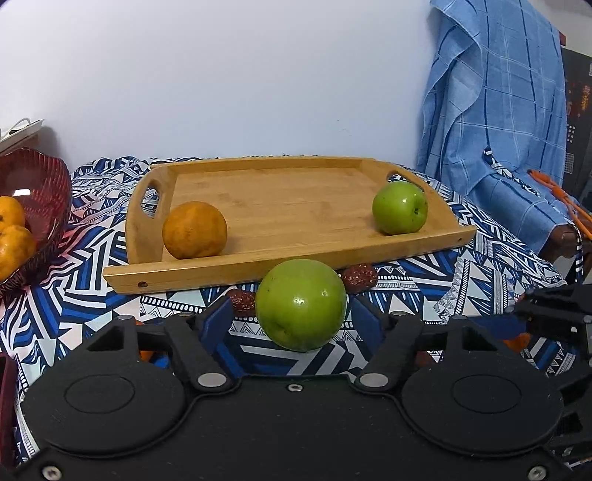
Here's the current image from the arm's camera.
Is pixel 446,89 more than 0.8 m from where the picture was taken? No
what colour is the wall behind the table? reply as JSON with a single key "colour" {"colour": "white"}
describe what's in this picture A black gripper is in front of a green apple on a blue, black and white patterned tablecloth, with a wooden tray holding an orange-coloured fruit and another green apple behind it, a dark red bowl of fruit on the left and a blue checked cloth hanging on the right.
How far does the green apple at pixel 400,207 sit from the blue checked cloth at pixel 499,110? I get 0.621 m.
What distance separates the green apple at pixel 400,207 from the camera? Roughly 0.246 m from the viewpoint.
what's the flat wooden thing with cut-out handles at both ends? It's a wooden serving tray.
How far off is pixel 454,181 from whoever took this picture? 0.591 m.
